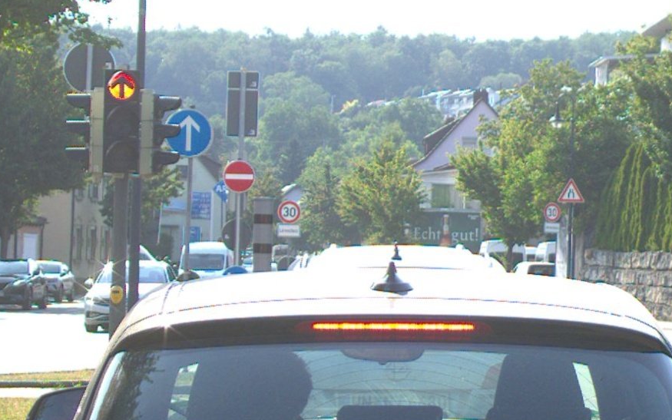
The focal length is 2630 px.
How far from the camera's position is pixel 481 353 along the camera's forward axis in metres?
5.32

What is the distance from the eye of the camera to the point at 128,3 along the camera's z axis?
16992mm

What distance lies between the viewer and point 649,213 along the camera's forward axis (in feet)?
260

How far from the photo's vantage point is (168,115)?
29.0 metres

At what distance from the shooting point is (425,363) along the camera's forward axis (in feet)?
17.3

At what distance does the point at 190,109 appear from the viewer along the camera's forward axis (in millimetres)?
32785

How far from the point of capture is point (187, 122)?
106 feet
